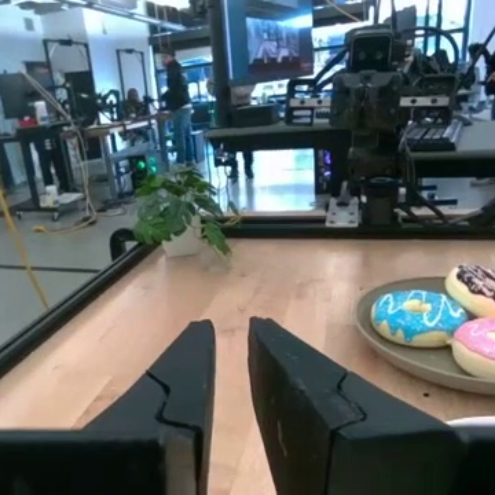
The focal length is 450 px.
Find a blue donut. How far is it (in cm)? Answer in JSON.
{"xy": [446, 315], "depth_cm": 40.1}
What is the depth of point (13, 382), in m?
0.432
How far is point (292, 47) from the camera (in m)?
1.408
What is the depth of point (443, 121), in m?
0.496
